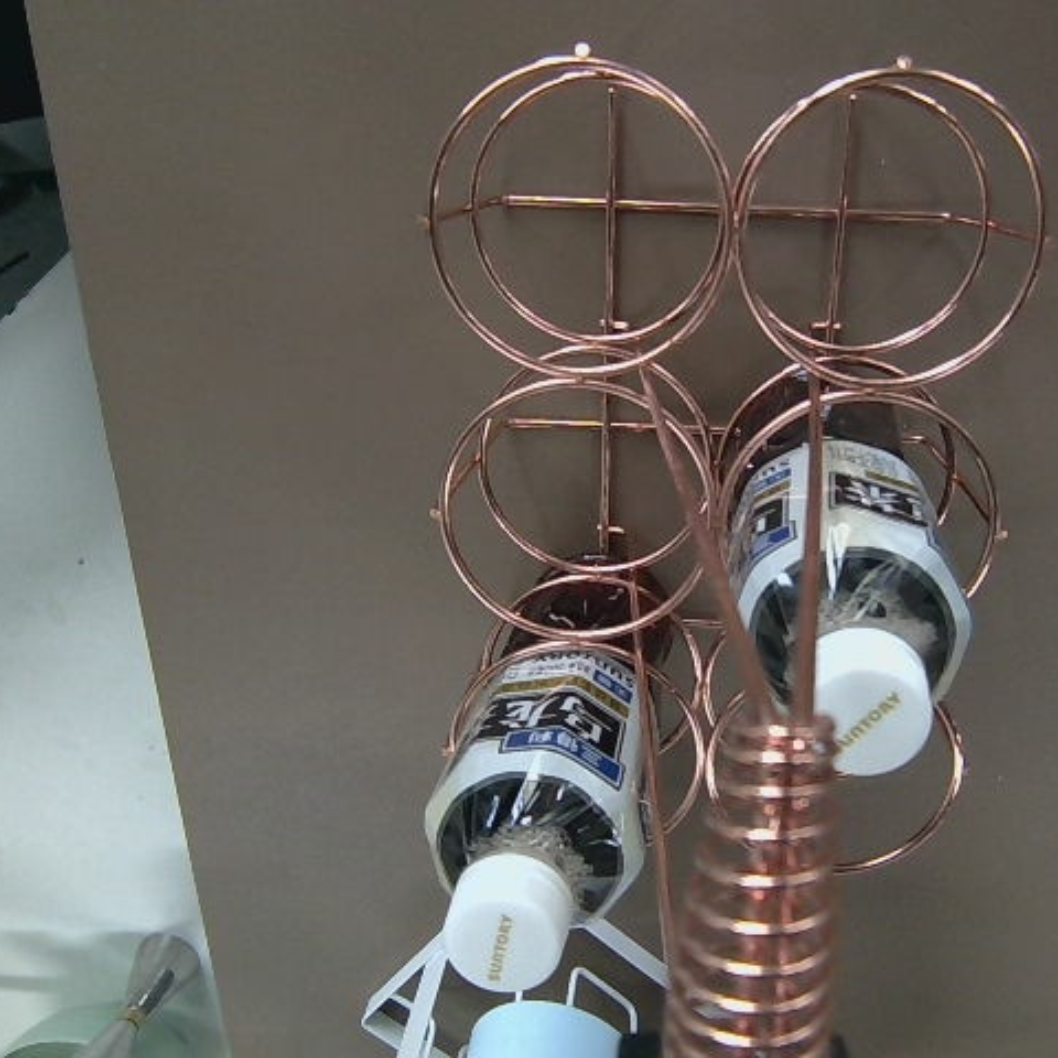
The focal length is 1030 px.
(1) Could you tell me the width of the white cap at (512, 909)?
Solution: 3.2 cm
(2) Range to the white cap at (512, 909)?
Solution: 27.1 cm
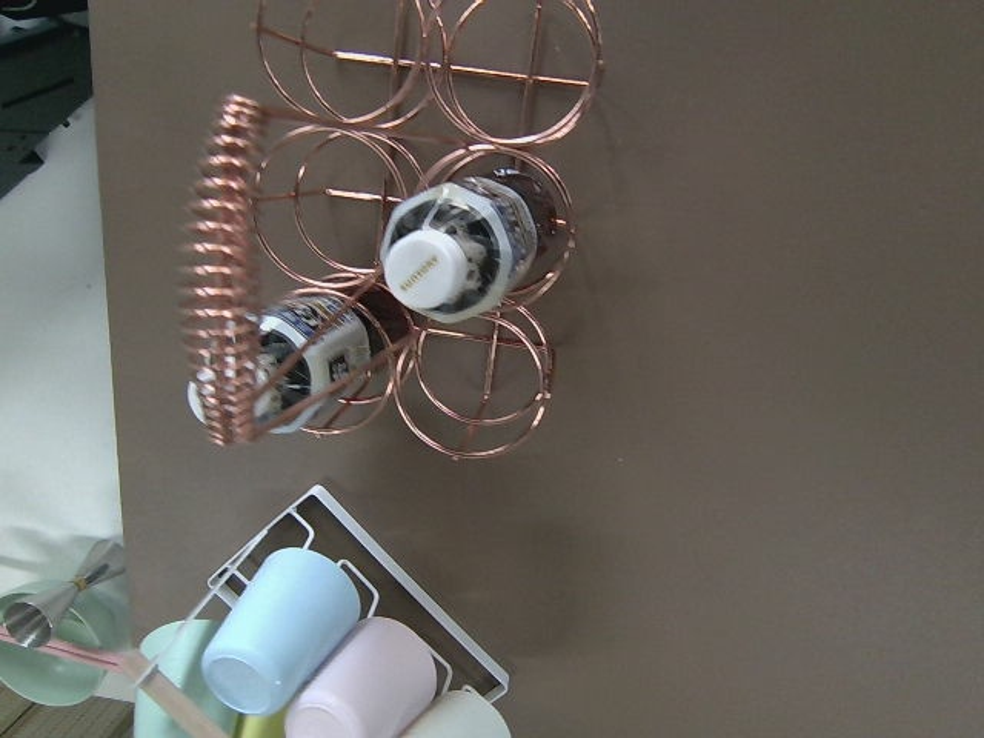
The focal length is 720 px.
(3) Range to the white cap at (425, 265)?
Solution: 31.0 cm
